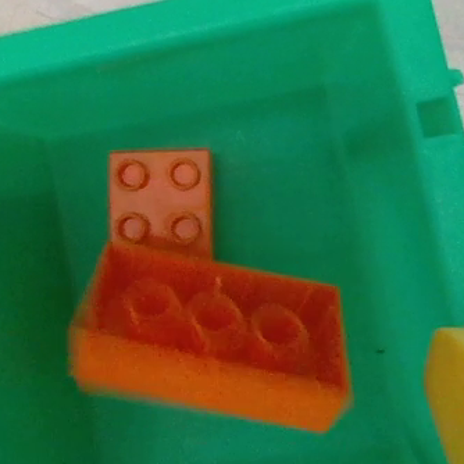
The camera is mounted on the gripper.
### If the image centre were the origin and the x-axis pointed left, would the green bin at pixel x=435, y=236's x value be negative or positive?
negative

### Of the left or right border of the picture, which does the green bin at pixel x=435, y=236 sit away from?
left

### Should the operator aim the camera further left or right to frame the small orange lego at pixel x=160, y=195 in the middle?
left

